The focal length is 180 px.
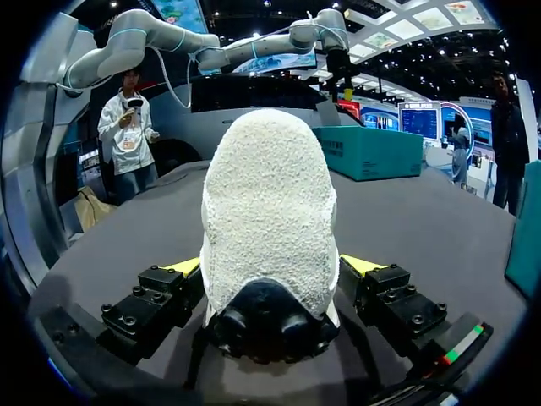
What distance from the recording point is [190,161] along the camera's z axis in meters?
2.37

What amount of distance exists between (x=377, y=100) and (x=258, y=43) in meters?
7.12

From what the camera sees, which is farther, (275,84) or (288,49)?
(275,84)

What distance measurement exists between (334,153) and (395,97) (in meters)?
7.67

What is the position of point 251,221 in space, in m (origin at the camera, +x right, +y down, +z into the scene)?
(-0.008, 0.009, 0.061)

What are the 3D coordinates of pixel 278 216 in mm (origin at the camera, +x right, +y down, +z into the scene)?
(1, 7, 61)

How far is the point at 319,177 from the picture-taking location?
0.07 m

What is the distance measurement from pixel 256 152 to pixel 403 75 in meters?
7.37

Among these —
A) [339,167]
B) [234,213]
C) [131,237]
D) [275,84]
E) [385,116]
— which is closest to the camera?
[234,213]

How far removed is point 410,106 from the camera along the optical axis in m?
4.69

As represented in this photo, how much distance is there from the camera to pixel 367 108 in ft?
17.95

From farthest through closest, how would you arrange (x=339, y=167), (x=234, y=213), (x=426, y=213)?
(x=339, y=167)
(x=426, y=213)
(x=234, y=213)

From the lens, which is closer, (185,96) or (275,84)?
(185,96)

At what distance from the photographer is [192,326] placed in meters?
0.10

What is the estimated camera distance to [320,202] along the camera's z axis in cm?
6.4

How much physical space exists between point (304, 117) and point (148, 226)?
267.3 centimetres

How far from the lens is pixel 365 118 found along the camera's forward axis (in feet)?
18.25

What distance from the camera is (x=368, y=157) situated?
1.333 feet

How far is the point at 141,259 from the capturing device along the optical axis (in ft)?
0.53

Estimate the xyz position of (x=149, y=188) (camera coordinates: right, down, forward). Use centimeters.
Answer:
(-39.2, -2.1, 46.4)

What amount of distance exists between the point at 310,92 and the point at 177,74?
2658 millimetres

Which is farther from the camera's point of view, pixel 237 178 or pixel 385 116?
pixel 385 116
